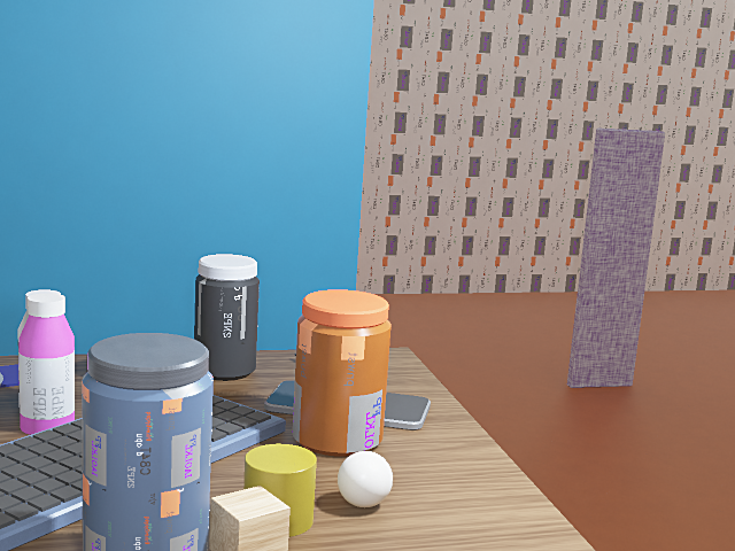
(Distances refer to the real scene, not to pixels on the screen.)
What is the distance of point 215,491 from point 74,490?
108mm

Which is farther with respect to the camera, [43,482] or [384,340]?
[384,340]

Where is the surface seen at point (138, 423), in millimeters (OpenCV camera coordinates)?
(-141, 91, 640)

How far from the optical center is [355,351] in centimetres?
86.6

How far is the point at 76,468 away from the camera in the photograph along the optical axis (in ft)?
2.627

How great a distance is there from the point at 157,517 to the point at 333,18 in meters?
0.894

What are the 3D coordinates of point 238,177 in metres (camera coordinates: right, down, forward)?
(-0.176, -0.134, 1.416)

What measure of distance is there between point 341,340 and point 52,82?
0.670 meters

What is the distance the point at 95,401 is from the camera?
64.6 cm

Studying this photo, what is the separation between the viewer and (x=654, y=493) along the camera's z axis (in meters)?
2.803

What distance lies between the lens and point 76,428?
876 mm

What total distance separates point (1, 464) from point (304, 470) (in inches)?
9.53

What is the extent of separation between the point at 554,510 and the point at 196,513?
0.968ft

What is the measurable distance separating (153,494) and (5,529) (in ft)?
0.424

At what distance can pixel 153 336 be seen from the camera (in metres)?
0.698

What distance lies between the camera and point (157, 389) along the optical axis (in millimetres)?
642

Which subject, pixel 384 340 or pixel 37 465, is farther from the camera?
pixel 384 340

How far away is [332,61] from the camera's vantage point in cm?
140.8

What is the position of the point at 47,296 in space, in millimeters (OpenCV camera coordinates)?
(-274, 18, 896)

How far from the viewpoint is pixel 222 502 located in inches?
28.00
